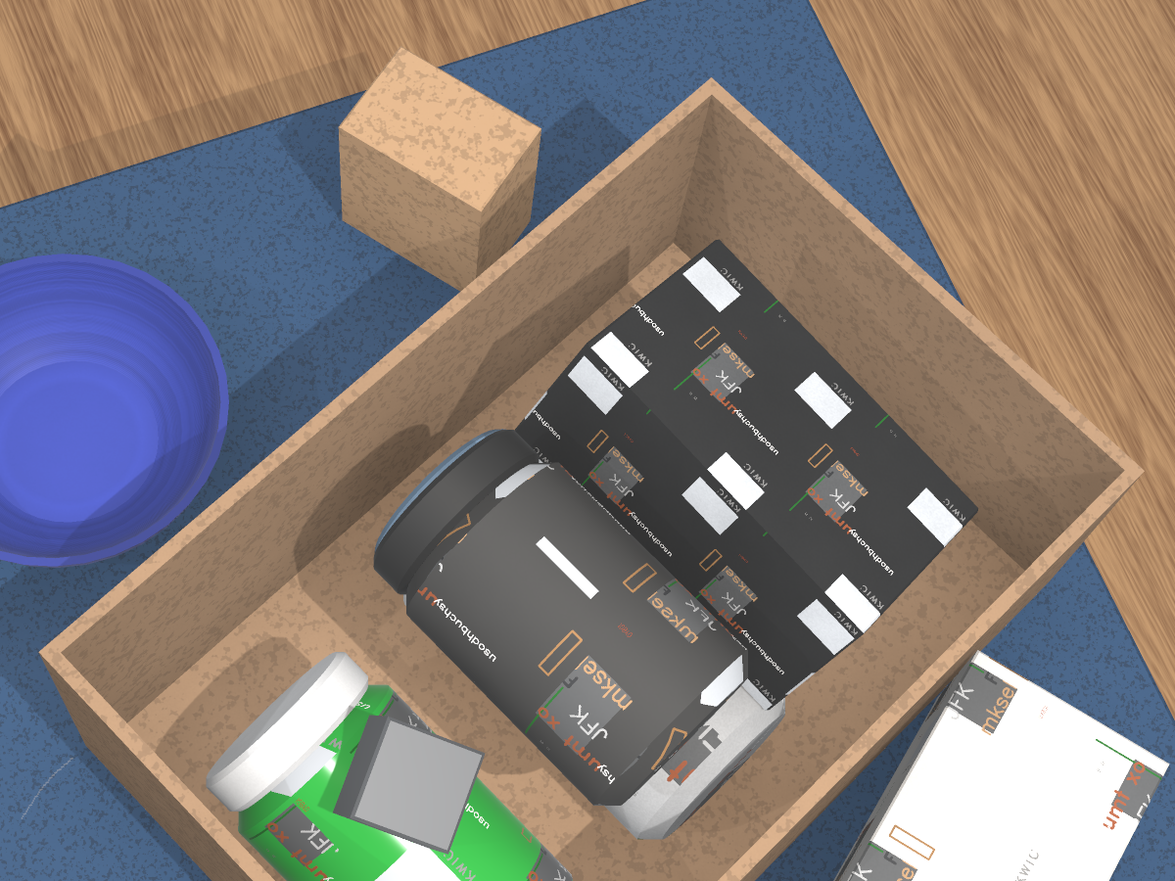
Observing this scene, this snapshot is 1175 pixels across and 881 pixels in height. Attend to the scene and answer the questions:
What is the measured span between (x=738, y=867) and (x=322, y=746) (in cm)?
13.8

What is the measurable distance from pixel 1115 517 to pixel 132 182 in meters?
1.051

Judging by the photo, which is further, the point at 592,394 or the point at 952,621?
the point at 952,621

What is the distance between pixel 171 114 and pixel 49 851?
1.104 metres

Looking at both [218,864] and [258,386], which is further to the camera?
[258,386]

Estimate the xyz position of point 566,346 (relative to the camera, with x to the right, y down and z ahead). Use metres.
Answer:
(-0.008, -0.036, 0.897)

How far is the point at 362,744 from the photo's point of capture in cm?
73.3

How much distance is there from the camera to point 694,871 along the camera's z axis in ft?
2.716

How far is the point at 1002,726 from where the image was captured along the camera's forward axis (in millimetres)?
791

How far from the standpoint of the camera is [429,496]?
722 mm

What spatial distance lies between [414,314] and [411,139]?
0.276 feet

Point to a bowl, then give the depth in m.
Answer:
(100, 408), 0.872 m

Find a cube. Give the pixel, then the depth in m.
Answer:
(408, 782), 0.712 m

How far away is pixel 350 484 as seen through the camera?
823mm

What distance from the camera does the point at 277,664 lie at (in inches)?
33.19

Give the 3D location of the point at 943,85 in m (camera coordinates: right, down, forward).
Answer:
(0.290, -0.289, 1.899)

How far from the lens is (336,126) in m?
0.927

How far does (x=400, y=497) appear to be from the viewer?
870 millimetres
